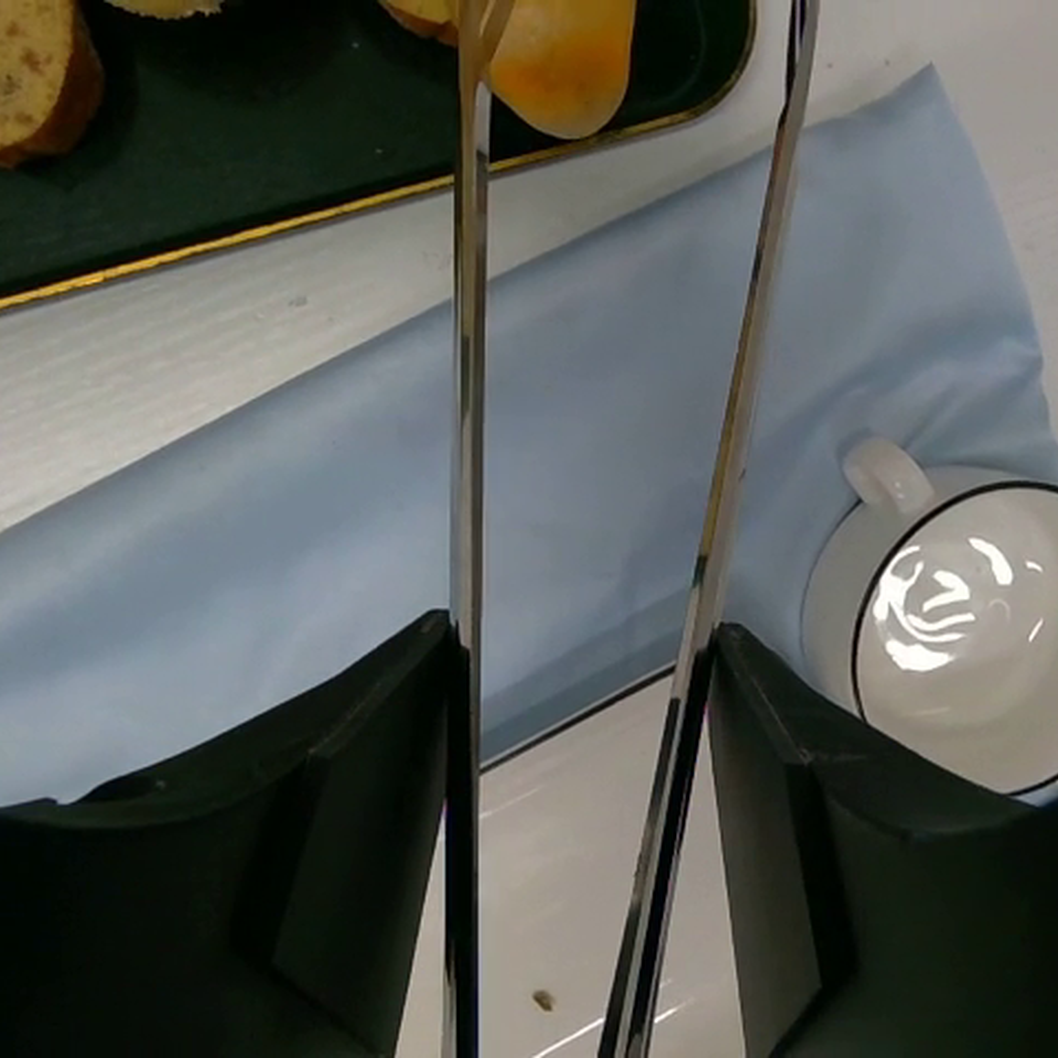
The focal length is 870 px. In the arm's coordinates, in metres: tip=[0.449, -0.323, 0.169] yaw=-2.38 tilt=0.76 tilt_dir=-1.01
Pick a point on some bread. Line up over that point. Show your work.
Bread: pixel (5, 71)
Where the gripper would land: (515, 529)
Error right in the image ≈ -0.133 m
Error up in the image ≈ 0.124 m
Image right, in the arm's axes = (cos(yaw), sin(yaw)) = (cos(-2.38), sin(-2.38)) = (-0.724, -0.690)
Image up, in the arm's axes = (-sin(yaw), cos(yaw)) = (0.690, -0.724)
Move = error right × image right + error up × image up = -0.133 × (-0.724, -0.690) + 0.124 × (0.690, -0.724) = (0.182, 0.002) m
Target = tip + move = (0.449, -0.323) + (0.182, 0.002) = (0.631, -0.321) m
Length of the move = √(0.182² + 0.002²) = 0.182 m
Already lined up (within 0.02 m)? 0.182 ≥ 0.02, so no
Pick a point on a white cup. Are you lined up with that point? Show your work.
White cup: pixel (979, 607)
Where the gripper would land: (515, 529)
Error right in the image ≈ 0.166 m
Error up in the image ≈ -0.030 m
Image right, in the arm's axes = (cos(yaw), sin(yaw)) = (cos(-2.38), sin(-2.38)) = (-0.724, -0.690)
Image up, in the arm's axes = (-sin(yaw), cos(yaw)) = (0.690, -0.724)
Move = error right × image right + error up × image up = 0.166 × (-0.724, -0.690) + (-0.030) × (0.690, -0.724) = (-0.141, -0.093) m
Target = tip + move = (0.449, -0.323) + (-0.141, -0.093) = (0.308, -0.416) m
Length of the move = √((-0.141)² + (-0.093)²) = 0.169 m
Lined up (within 0.02 m)? 0.169 ≥ 0.02, so no
